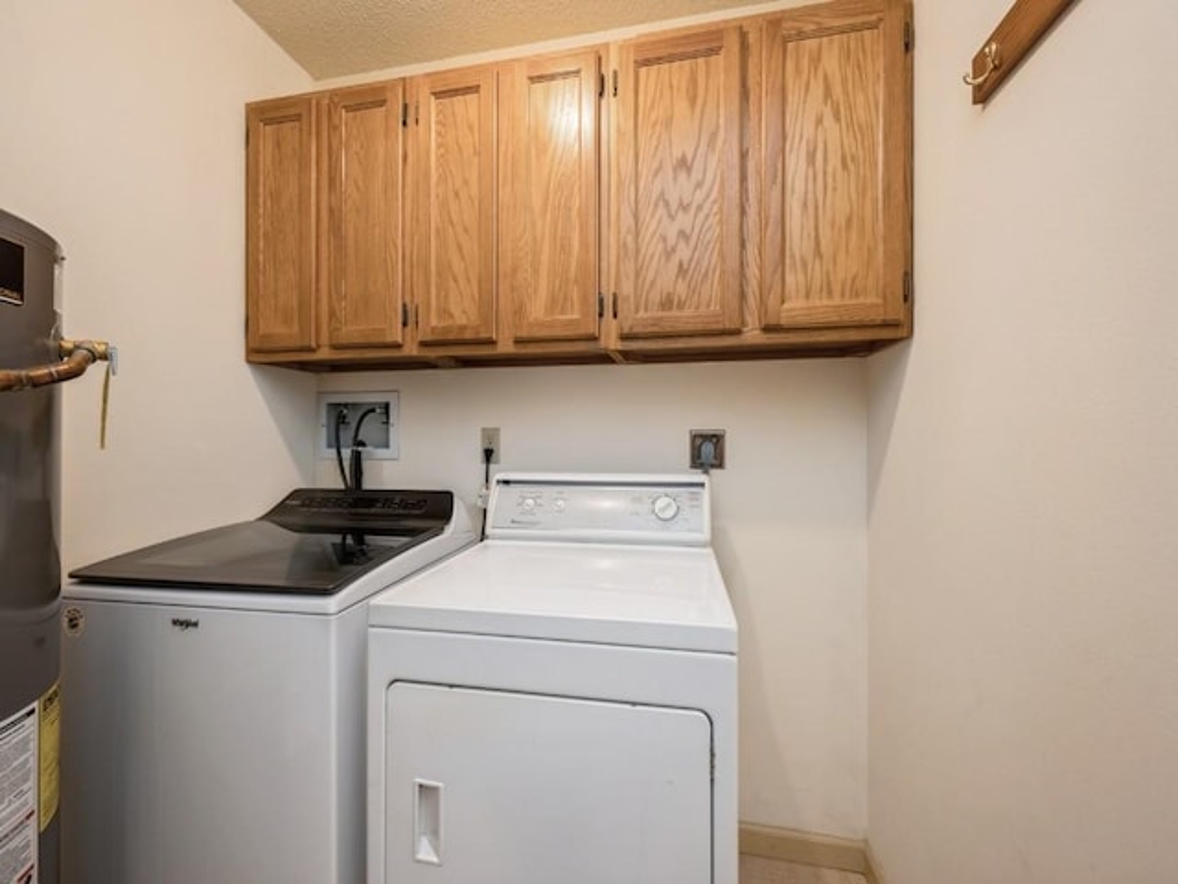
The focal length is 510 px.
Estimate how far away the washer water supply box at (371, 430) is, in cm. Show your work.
Opposite edges: (318, 425), (398, 425)
Actual size ≈ 30.4 cm
Apparent size = 398 − 318 = 80 px
Distance = focal length × actual size / apparent size = 510 × 30.4 / 80 = 193.8 cm
